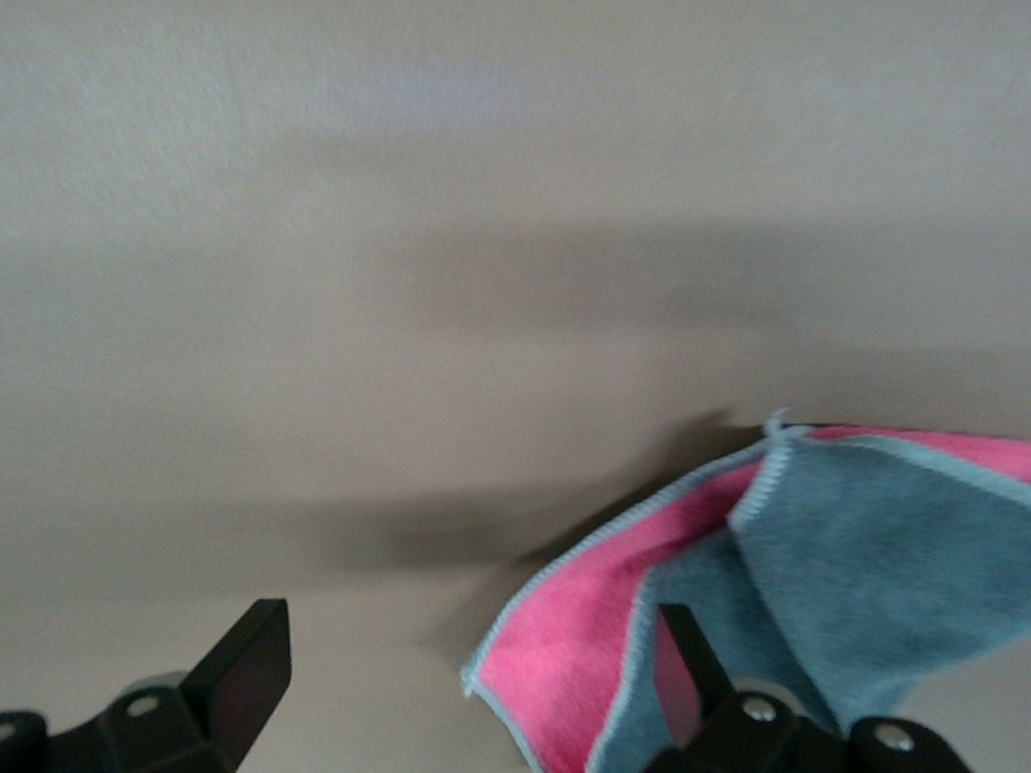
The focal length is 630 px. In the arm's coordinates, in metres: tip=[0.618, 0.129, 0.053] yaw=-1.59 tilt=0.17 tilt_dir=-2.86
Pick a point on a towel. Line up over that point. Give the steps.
Towel: pixel (807, 564)
Going straight down, the gripper lands at: (478, 515)
Gap right in the picture ≈ 0.105 m
Gap up in the picture ≈ -0.008 m
Picture right, in the arm's axes = (cos(yaw), sin(yaw)) = (cos(-1.59), sin(-1.59)) = (-0.019, -1.000)
Picture up, in the arm's axes = (-sin(yaw), cos(yaw)) = (1.000, -0.019)
Move = gap right × picture right + gap up × picture up = 0.105 × (-0.019, -1.000) + (-0.008) × (1.000, -0.019) = (-0.010, -0.105) m
Goal = tip + move = (0.618, 0.129) + (-0.010, -0.105) = (0.608, 0.024) m
Length of the move = √((-0.010)² + (-0.105)²) = 0.105 m
Lined up to begin with (within 0.02 m)? 0.105 ≥ 0.02, so no
